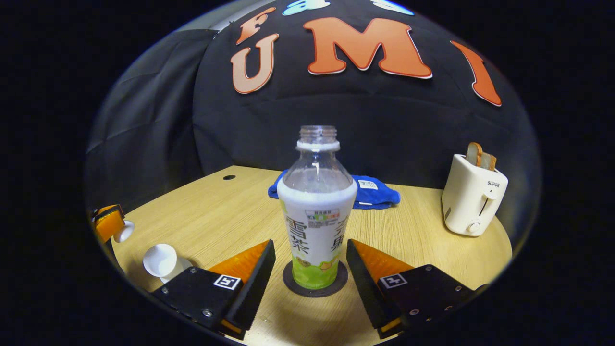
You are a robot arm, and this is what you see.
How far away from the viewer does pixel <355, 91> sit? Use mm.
That's 455 millimetres.
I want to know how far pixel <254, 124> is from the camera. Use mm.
604 millimetres, roughly.
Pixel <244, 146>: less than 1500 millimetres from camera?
Yes.
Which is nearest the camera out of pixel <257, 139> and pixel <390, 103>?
Pixel <390, 103>, I think.
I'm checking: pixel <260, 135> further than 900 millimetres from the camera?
No.
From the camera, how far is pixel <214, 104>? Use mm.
Close to 567 millimetres.
